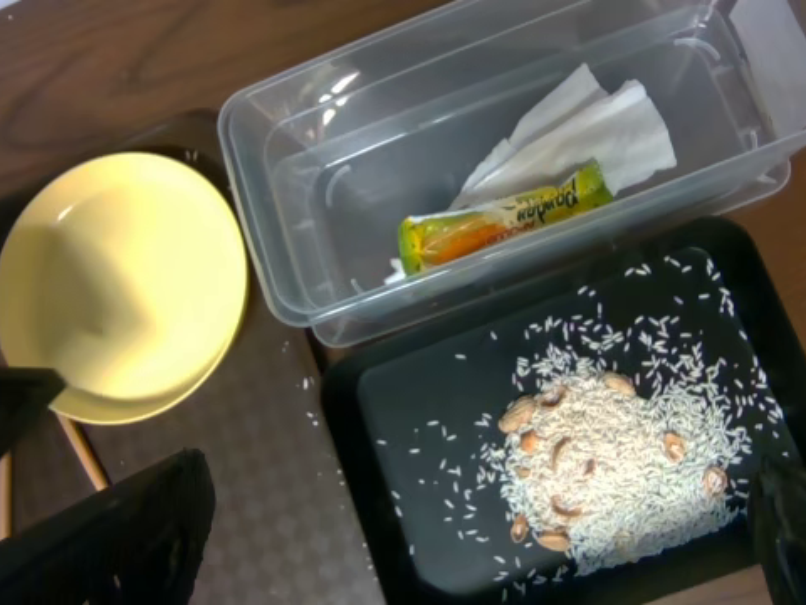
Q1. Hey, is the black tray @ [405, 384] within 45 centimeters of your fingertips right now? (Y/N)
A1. Y

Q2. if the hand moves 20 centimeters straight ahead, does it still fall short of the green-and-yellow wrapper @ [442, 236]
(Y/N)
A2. Y

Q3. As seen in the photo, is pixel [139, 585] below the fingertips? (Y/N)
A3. Y.

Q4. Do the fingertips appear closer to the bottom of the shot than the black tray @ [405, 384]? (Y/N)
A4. Y.

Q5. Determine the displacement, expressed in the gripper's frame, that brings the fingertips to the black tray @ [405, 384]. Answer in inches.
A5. In the end effector's own frame, reaching the black tray @ [405, 384] takes a move of 1.8 inches to the left, 5.0 inches down and 9.0 inches forward.

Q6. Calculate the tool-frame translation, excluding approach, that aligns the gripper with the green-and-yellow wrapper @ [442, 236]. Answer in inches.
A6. It's 0.8 inches to the left and 1.2 inches down.

